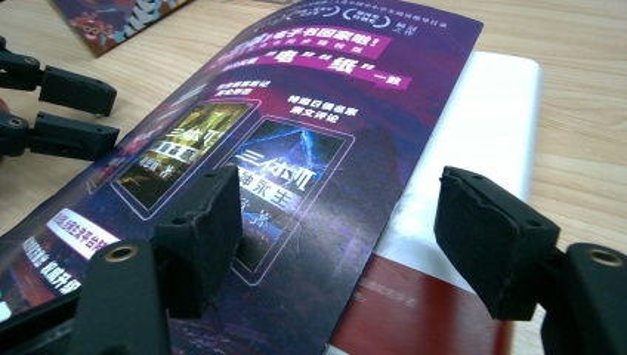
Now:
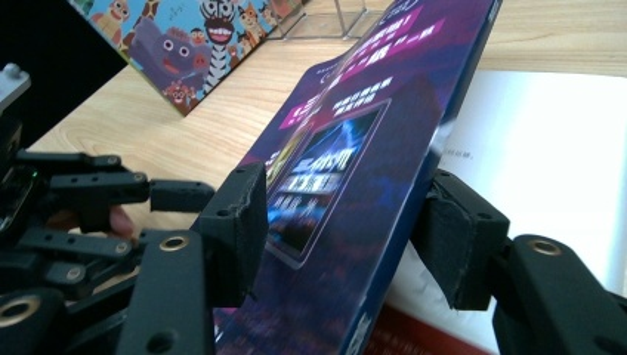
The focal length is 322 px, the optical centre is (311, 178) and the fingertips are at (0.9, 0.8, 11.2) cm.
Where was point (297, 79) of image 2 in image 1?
[236, 36]
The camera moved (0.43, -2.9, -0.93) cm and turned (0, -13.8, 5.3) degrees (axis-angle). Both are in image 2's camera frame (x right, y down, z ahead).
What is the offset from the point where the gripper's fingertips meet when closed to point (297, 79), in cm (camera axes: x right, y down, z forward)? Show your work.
In image 1: (236, 36)
Lens distortion: small
With the camera's turn undone = (236, 36) rotated by (0, 13.8, -5.3) degrees = (302, 44)
Shift in y = 44 - 79 = -35 px
Pixels from centre = 44 - 178 = -134 px
Depth = (focal length * move down - pixels from centre * move ahead) / shift = (322 * (-2.9) - (-134) * (-0.93)) / (-35) = (-933.8 - 124.62) / (-35) = -1058.42 / (-35) = 30.2 cm
Right of the camera = (x - centre x) * depth / focal length = (297 - 311) * 30.2 / 322 = -1.3 cm
Down from the camera = (y - centre y) * depth / focal length = (79 - 178) * 30.2 / 322 = -9.3 cm
Offset = (right, down, depth) - fingertips = (-1.3, -9.3, 30.2) - (0.9, 0.8, 11.2) = (-2.2, -10.1, 19.0) cm
Between the fingers? no
